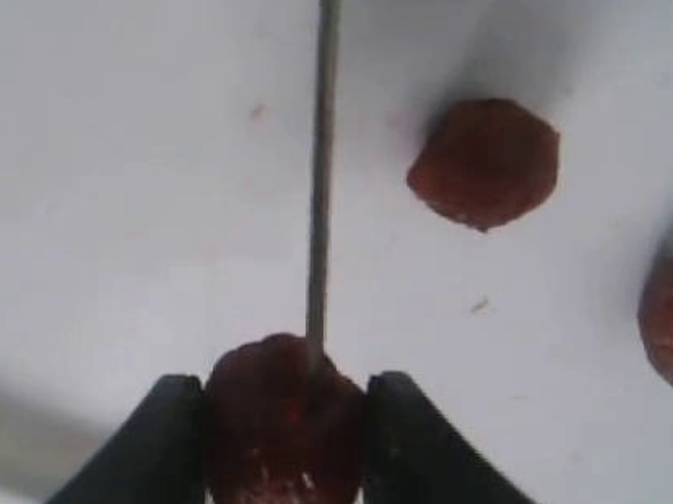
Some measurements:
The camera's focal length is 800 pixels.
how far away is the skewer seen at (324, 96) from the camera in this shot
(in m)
About 0.148 meters from the camera.
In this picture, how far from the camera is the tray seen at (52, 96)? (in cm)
Estimated at 13.5 centimeters.
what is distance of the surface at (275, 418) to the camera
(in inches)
Its depth is about 4.4 inches.
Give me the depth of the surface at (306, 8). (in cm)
The camera is 14.1 centimeters from the surface at (306, 8).
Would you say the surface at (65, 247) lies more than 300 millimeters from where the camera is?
No.
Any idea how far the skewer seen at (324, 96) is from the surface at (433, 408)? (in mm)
Roughly 66 millimeters.
